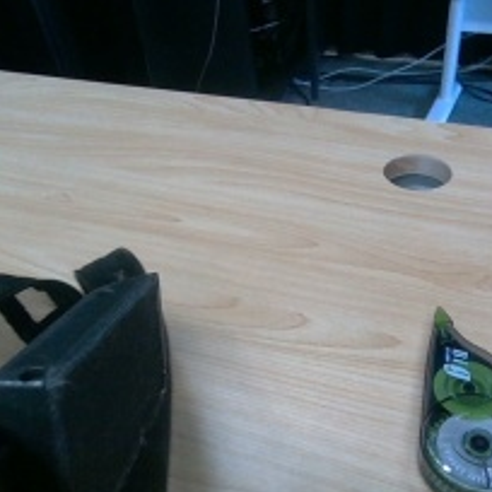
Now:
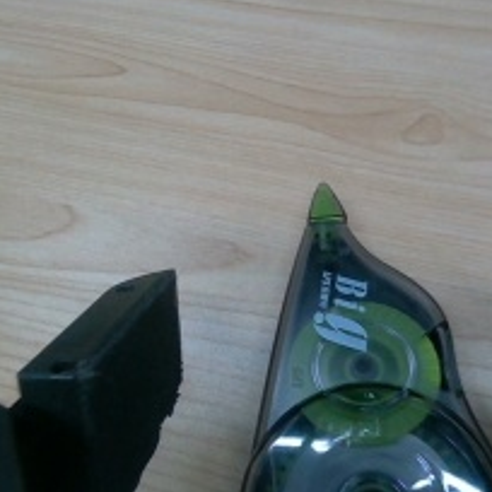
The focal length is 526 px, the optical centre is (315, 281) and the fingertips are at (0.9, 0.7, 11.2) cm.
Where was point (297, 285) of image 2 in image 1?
[432, 353]
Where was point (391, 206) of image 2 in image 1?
[473, 321]
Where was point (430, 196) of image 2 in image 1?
out of view
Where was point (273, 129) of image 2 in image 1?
[404, 279]
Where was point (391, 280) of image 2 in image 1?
[478, 353]
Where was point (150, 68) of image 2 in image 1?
[331, 244]
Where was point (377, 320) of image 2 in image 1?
[473, 368]
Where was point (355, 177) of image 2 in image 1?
[452, 306]
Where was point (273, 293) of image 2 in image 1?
[416, 359]
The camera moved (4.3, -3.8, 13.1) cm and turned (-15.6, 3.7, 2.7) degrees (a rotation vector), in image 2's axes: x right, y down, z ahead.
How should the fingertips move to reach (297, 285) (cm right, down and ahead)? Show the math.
Same point in image 1: (432, 353)
Lens distortion: small
Without the rotation = (432, 353) rotated by (15.6, -3.7, -2.7) degrees = (397, 204)
Shift in x = 397 - 297 = 100 px
Pixels from centre = 397 - 315 = 82 px
Depth = (focal length * move right - pixels from centre * move ahead) / shift = (526 * 4.3 - 82 * 13.1) / 100 = (2261.8 - 1074.2) / 100 = 1187.6 / 100 = 11.9 cm
Right of the camera = (x - centre x) * depth / focal length = (297 - 315) * 11.9 / 526 = -0.4 cm
Down from the camera = (y - centre y) * depth / focal length = (285 - 281) * 11.9 / 526 = 0.1 cm
Offset = (right, down, depth) - fingertips = (-0.4, 0.1, 11.9) - (0.9, 0.7, 11.2) = (-1.3, -0.6, 0.7) cm
Between the fingers? maybe
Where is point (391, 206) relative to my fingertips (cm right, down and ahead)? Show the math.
Same point in image 1: (473, 321)
Lens distortion: small
Without the rotation = (473, 321) rotated by (15.6, -3.7, -2.7) degrees = (437, 170)
Shift in x = 437 - 391 = 46 px
Pixels from centre = 437 - 315 = 122 px
Depth = (focal length * move right - pixels from centre * move ahead) / shift = (526 * 4.3 - 122 * 13.1) / 46 = (2261.8 - 1598.2) / 46 = 663.6 / 46 = 14.4 cm
Right of the camera = (x - centre x) * depth / focal length = (391 - 315) * 14.4 / 526 = 2.1 cm
Down from the camera = (y - centre y) * depth / focal length = (206 - 281) * 14.4 / 526 = -2.1 cm
Offset = (right, down, depth) - fingertips = (2.1, -2.1, 14.4) - (0.9, 0.7, 11.2) = (1.2, -2.8, 3.2) cm
Between the fingers? no
